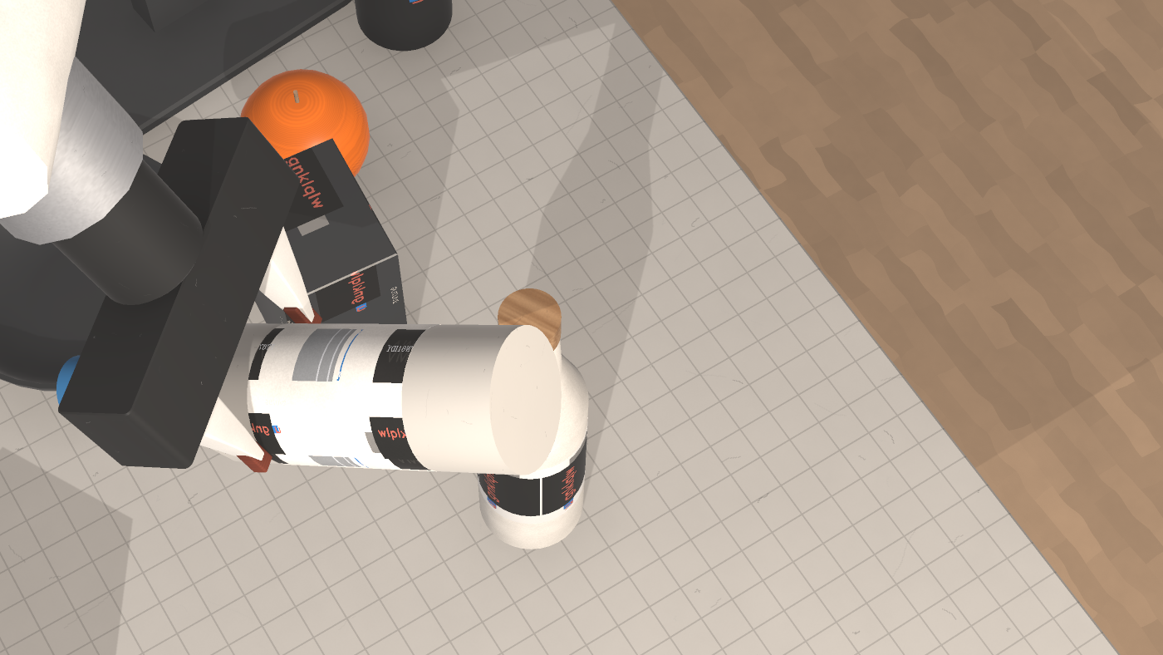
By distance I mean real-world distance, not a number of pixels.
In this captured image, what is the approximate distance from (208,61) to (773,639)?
513 millimetres

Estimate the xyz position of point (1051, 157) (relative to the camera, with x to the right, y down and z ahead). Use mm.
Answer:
(478, -173, 1980)

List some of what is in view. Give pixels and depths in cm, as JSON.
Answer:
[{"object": "bottle", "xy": [394, 396], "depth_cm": 77.1}]

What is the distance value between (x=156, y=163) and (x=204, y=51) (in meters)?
0.110

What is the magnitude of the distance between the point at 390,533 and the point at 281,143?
0.240 m

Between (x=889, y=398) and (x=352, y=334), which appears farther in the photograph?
(x=889, y=398)

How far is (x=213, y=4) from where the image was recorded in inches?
49.76

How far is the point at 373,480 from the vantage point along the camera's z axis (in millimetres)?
1126

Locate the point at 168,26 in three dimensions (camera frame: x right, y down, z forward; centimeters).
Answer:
(-26.7, -19.4, 125.6)

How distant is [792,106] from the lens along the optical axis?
2.002 m

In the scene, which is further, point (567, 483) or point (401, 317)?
point (401, 317)

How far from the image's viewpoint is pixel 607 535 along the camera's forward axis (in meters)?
1.113

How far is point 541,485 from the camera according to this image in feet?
3.362

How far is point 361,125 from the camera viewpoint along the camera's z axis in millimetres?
1175

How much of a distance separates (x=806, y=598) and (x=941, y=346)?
0.824 m

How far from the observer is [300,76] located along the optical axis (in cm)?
116.9

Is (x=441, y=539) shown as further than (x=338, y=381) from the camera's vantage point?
Yes

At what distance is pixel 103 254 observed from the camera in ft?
2.336
